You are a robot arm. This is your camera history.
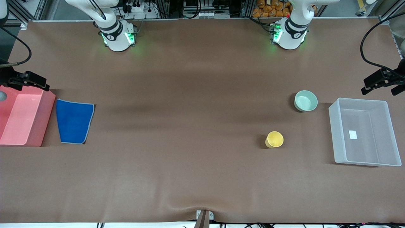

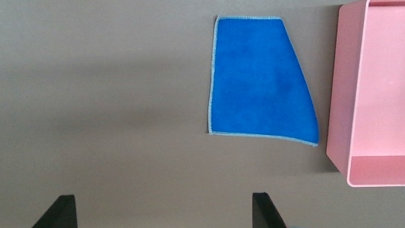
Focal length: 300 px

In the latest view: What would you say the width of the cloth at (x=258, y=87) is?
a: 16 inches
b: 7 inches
b
